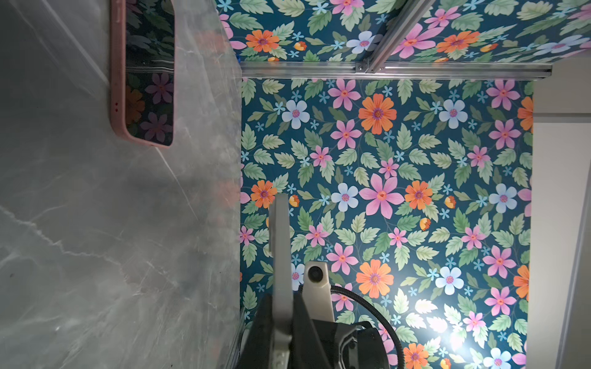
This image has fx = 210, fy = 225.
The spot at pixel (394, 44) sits 19.0 in from the camera.
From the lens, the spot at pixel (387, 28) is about 18.9 in away.
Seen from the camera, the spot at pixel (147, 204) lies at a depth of 8.2 in.
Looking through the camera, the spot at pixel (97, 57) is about 6.0 in away.
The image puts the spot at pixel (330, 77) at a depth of 25.3 in.
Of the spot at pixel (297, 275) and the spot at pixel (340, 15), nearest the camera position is the spot at pixel (340, 15).
